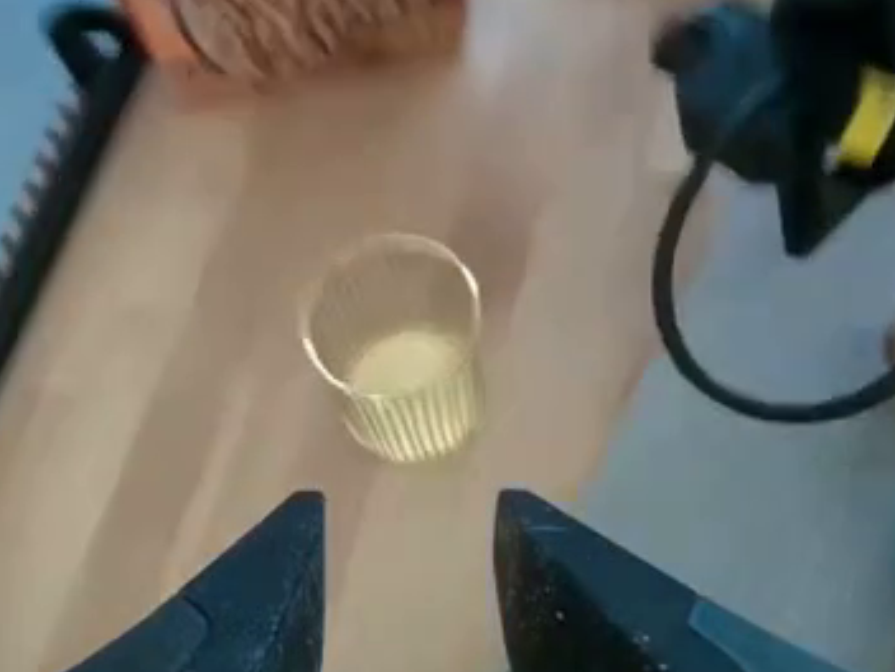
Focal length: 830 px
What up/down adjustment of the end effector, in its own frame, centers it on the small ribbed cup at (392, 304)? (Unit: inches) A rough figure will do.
down by 2
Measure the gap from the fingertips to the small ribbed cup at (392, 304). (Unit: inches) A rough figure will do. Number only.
13
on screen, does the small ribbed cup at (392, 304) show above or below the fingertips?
above
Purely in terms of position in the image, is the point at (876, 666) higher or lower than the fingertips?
lower
